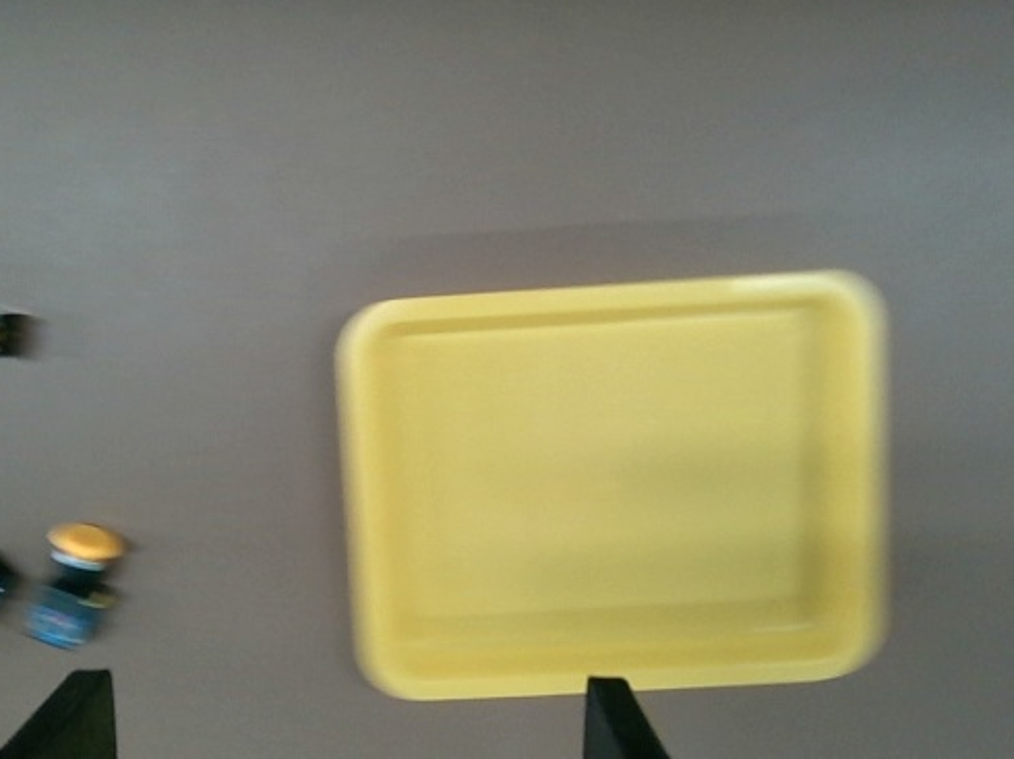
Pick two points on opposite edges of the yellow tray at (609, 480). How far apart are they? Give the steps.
Actual span ≈ 33.8 cm
Edge pixels: (347, 502), (880, 472)
Span in the image = √((880 − 347)² + (502 − 472)²) = 534 px
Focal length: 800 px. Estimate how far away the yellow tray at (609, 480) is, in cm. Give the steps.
Depth = focal length × actual span / span in the image = 800 × 33.8 / 534 = 50.6 cm
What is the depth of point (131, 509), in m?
0.55
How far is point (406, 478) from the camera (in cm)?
53.8
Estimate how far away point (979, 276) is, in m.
0.51
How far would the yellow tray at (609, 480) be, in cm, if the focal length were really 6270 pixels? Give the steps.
Depth = focal length × actual span / span in the image = 6270 × 33.8 / 534 = 396.9 cm
